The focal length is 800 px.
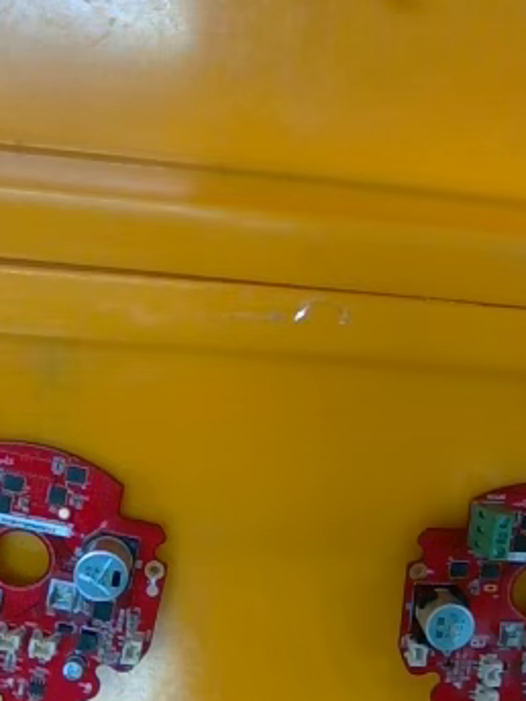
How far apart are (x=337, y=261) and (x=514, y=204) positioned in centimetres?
8.7

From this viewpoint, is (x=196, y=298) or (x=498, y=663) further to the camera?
(x=498, y=663)

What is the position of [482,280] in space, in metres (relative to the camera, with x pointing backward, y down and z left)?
(-0.175, -0.015, -0.048)

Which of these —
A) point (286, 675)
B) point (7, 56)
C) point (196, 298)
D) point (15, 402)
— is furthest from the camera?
point (286, 675)

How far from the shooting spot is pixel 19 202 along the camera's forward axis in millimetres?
170

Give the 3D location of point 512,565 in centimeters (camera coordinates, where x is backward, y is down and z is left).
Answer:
(-25.7, 7.1, -8.3)

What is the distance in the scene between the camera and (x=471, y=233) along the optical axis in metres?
0.173

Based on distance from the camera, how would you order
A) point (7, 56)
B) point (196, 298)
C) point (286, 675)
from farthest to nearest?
point (286, 675) > point (7, 56) > point (196, 298)

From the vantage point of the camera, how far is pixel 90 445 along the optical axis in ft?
0.819

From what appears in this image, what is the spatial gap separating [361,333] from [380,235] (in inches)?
0.83

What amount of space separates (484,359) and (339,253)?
0.041 meters

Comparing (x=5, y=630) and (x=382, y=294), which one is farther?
(x=5, y=630)

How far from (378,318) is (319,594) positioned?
0.125 meters

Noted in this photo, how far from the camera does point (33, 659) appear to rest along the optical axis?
252mm

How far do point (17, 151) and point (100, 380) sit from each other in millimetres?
67

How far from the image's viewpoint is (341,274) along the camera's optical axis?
0.572 ft

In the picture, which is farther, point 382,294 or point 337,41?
point 337,41

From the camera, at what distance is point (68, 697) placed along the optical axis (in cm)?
25.5

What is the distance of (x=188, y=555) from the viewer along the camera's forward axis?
10.20 inches

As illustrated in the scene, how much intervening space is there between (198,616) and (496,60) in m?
0.193

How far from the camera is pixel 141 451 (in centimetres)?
25.1

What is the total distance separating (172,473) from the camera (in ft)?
0.828

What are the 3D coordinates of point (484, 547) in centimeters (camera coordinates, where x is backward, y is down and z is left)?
(-24.9, 6.3, -7.1)
